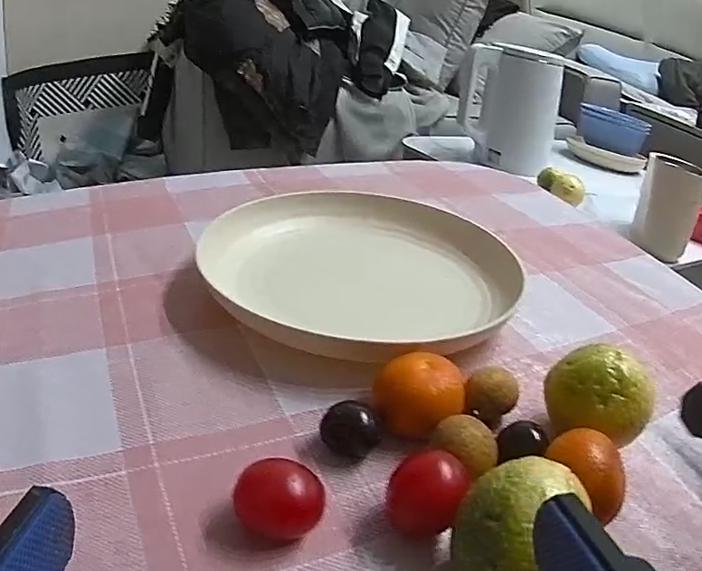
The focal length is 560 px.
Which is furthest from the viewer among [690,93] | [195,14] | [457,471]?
[690,93]

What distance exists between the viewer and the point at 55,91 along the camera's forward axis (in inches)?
64.07

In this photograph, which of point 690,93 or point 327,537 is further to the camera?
point 690,93

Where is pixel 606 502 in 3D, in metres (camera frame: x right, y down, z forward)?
(0.098, 0.079, 0.183)

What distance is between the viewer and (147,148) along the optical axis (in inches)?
68.60

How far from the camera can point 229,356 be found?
0.29 metres

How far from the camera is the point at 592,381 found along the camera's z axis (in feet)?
0.72

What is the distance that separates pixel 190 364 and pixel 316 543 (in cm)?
12.6

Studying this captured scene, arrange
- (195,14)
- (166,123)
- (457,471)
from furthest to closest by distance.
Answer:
(166,123)
(195,14)
(457,471)

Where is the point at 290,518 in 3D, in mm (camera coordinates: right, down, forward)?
(-20, 81, 182)

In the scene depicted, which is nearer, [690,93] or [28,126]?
[28,126]

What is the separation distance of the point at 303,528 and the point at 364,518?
3.1cm

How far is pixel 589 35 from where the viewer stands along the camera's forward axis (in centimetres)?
238.5

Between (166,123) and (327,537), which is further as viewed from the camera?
(166,123)

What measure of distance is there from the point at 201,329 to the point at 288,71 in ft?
3.13

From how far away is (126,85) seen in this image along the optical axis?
1733mm

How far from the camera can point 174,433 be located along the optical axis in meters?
0.23

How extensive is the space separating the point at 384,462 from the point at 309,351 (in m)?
0.07

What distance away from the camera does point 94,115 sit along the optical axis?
172.7cm

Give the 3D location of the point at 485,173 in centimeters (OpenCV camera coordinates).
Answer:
(15.3, -12.8, 61.2)

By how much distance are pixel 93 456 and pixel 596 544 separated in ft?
0.68

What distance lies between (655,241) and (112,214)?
68.1 cm

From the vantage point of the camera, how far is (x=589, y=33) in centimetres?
238.0
